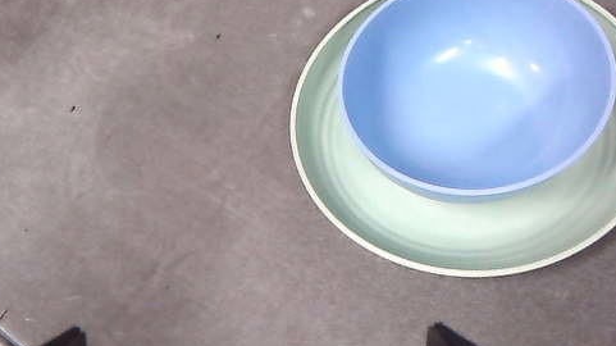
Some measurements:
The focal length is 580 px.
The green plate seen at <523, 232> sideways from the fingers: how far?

right by 5.7 inches

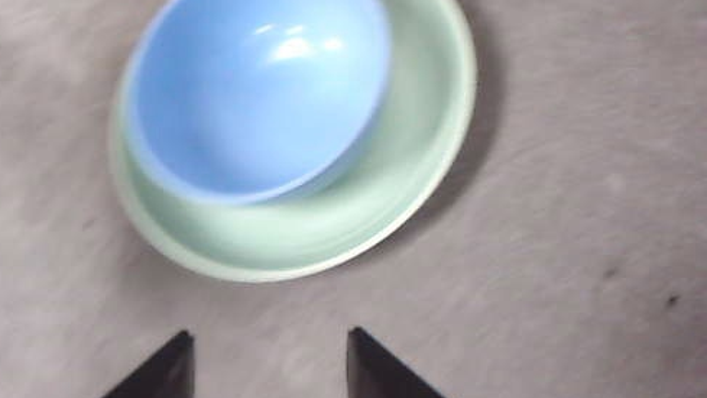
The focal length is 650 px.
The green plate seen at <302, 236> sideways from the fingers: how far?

right by 0.7 inches

